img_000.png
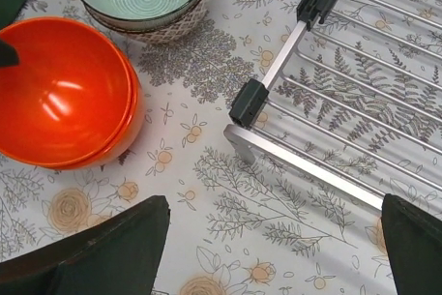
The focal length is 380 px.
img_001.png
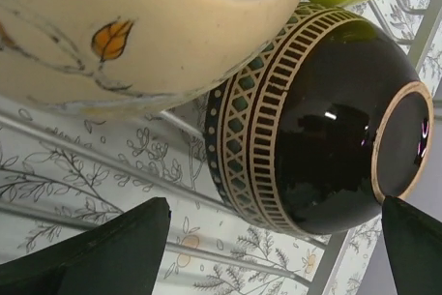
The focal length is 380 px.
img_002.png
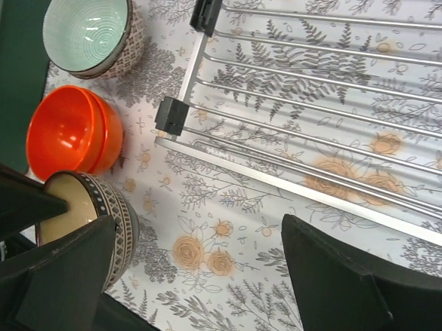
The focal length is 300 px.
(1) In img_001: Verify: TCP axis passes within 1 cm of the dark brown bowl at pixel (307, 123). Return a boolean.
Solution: false
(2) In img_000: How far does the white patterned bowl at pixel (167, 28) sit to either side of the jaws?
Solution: 8.8 cm to the left, approximately.
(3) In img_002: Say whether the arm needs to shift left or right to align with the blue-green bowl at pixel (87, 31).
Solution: Left!
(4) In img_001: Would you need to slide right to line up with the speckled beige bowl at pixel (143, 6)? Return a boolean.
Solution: false
